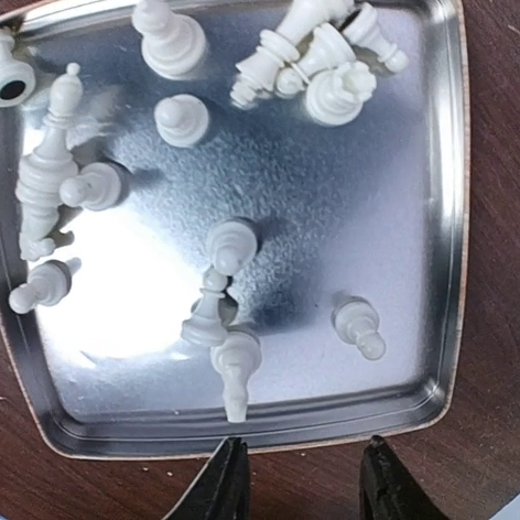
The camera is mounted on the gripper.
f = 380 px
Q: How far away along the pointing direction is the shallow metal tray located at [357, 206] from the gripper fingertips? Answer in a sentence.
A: The remaining forward travel before the fingers are even with the shallow metal tray located at [357, 206] is 55 mm.
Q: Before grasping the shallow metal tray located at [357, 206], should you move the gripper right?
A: yes
